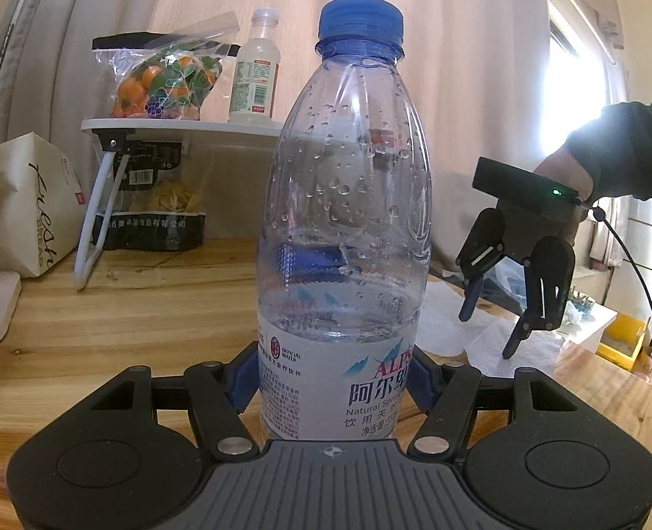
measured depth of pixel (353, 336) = 3.8 in
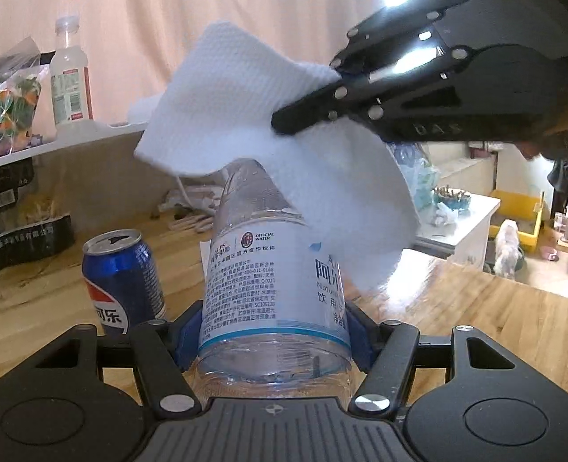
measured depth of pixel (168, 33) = 24.9 in
